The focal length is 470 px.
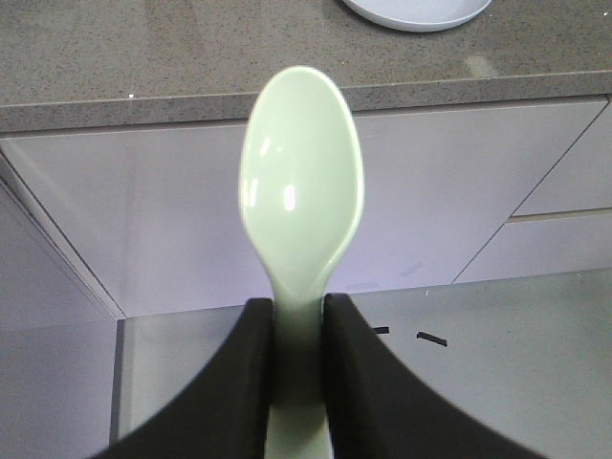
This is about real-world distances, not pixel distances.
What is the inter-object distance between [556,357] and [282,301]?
1.399 m

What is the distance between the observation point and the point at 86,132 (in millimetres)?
562

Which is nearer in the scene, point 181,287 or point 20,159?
point 20,159

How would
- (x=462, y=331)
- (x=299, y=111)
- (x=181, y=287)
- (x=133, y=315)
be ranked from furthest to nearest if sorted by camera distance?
(x=462, y=331)
(x=133, y=315)
(x=181, y=287)
(x=299, y=111)

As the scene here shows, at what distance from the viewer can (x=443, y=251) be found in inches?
39.93

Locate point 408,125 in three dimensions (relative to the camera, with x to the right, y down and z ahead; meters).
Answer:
(0.155, -0.110, 0.628)

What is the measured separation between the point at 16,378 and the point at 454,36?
712 millimetres

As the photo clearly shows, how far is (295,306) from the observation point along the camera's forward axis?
0.382 ft

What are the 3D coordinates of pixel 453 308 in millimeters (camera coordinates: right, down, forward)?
(448, 280, 1309)

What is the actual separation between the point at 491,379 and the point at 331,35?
3.368 ft

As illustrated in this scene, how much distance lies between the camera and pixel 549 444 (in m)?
1.154

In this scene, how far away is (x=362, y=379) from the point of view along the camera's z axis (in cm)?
7.9

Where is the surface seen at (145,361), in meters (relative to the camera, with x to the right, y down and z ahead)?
(-0.368, 0.386, 1.180)

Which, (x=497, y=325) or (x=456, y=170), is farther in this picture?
(x=497, y=325)

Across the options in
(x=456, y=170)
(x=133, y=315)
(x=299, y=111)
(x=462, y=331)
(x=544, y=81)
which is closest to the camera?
(x=299, y=111)

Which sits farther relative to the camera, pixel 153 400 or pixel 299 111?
pixel 153 400

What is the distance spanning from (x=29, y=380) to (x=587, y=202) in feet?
3.227

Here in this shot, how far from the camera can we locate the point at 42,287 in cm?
72.2

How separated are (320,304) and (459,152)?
636mm

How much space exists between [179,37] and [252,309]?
538 millimetres

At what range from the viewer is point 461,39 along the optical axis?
59.6cm

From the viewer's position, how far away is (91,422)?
0.880m

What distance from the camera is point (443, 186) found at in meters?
0.779
